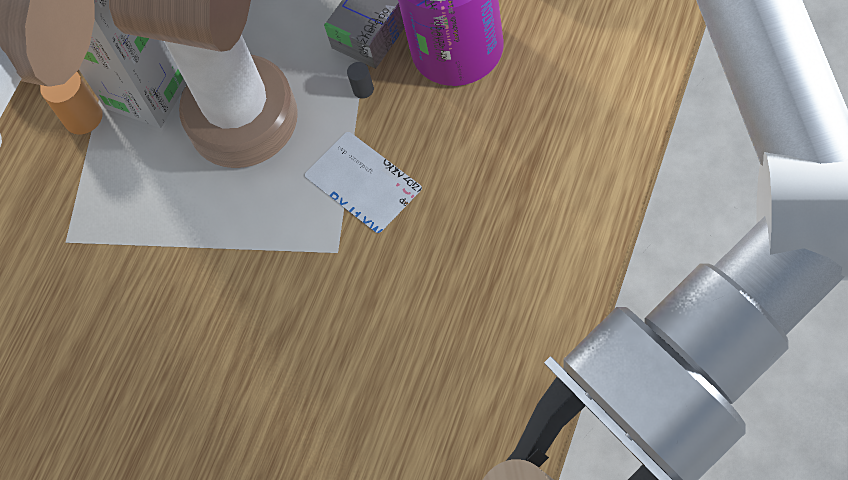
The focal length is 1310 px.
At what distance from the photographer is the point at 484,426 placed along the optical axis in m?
0.968

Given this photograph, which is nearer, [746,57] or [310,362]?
[746,57]

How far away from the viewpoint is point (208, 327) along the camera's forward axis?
3.380 ft

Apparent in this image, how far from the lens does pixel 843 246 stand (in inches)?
27.89

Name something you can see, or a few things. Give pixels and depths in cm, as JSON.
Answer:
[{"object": "cap", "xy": [360, 80], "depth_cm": 107.7}, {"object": "cylinder", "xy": [74, 105], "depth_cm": 108.5}]

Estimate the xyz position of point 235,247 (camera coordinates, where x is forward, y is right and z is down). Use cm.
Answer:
(105.7, -15.3, 0.6)

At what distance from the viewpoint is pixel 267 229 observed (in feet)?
3.480

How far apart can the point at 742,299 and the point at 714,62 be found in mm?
1458

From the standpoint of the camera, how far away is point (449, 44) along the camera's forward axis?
1.035 metres

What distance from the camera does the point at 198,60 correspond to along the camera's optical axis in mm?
975

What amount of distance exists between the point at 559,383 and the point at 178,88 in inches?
20.17

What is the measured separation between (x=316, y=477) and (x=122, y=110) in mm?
369

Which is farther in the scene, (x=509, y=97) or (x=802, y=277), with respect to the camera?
(x=509, y=97)

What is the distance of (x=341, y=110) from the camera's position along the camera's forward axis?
1100 millimetres

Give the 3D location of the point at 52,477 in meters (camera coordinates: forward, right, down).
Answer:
(0.993, -0.282, 0.181)

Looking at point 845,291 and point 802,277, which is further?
point 845,291

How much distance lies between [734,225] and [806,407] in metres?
0.298

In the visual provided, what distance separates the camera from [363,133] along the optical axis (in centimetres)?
108.8
